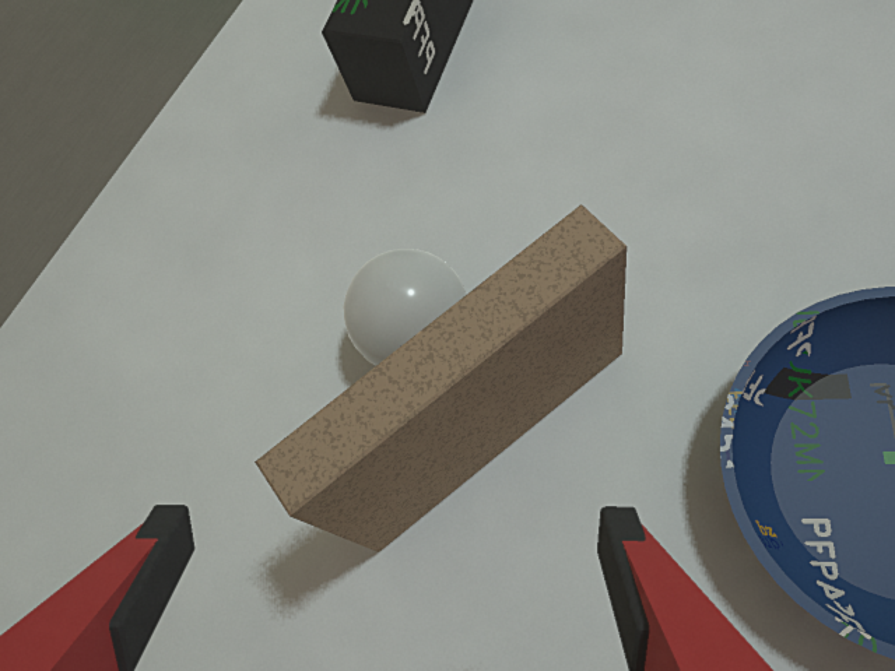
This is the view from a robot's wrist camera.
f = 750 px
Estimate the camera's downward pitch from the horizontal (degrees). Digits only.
65
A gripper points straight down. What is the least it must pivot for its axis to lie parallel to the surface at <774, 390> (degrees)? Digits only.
42
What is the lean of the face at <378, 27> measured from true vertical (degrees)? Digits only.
90
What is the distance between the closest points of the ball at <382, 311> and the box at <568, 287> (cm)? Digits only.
1.5
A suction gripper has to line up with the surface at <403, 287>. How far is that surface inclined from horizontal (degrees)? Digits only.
11
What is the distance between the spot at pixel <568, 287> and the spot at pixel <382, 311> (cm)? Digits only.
7.2
